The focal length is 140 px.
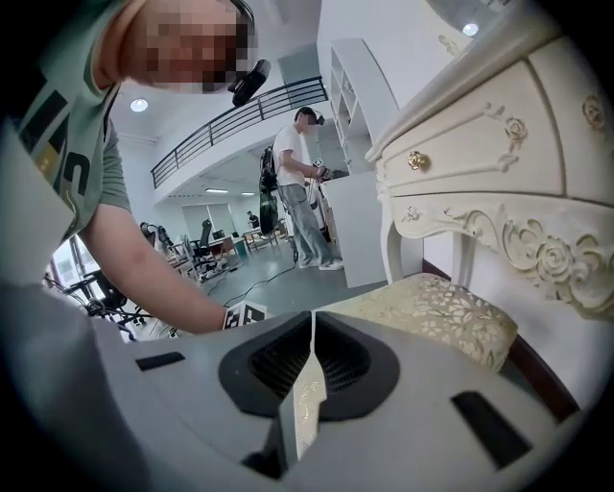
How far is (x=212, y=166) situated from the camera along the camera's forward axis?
10.319 feet

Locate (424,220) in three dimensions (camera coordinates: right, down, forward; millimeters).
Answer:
(224, -45, 241)

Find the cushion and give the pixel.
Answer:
(451,308)

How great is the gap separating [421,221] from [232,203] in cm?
702.5

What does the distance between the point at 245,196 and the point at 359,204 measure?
6073 millimetres

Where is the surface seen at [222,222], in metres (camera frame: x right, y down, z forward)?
(-4.031, -0.956, 5.927)

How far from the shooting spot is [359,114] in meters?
0.878

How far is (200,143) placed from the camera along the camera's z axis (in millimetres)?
3045

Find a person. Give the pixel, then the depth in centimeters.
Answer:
(292, 183), 121.2 centimeters

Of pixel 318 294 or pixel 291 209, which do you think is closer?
pixel 318 294

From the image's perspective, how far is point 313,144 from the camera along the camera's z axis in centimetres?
361.3

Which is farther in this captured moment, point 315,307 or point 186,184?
point 186,184

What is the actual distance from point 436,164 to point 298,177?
118.7 cm

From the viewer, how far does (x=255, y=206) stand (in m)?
5.821

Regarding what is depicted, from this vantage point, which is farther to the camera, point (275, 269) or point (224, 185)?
point (224, 185)

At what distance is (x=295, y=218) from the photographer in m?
1.338

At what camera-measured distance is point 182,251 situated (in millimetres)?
2208

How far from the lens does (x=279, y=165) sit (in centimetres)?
118.7

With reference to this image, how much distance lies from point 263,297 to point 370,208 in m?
1.123
